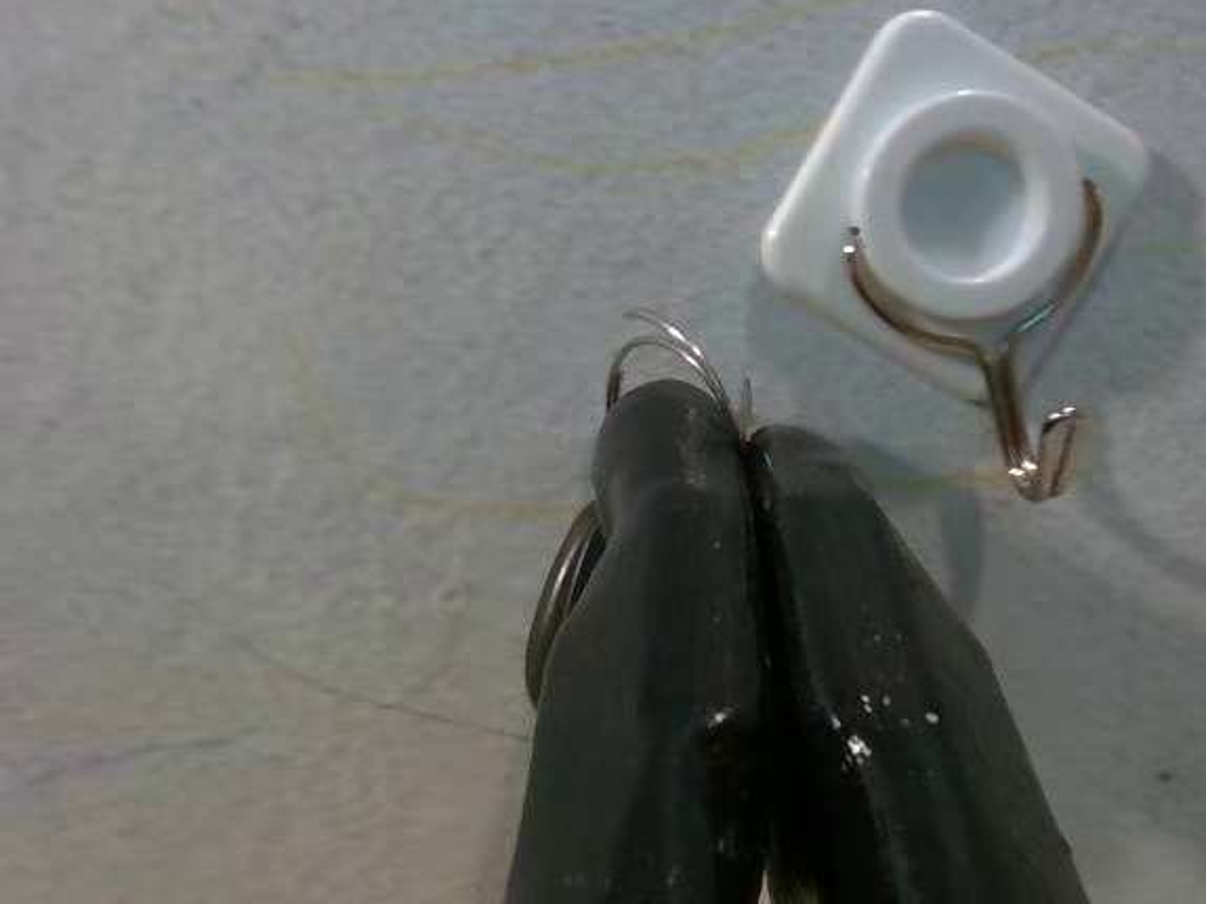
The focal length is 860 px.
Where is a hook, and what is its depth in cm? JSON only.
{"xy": [1038, 467], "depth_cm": 12.8}
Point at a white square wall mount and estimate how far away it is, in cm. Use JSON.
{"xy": [931, 93], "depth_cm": 11.5}
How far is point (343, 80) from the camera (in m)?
0.119
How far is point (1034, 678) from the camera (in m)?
0.134
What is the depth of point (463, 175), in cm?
12.1
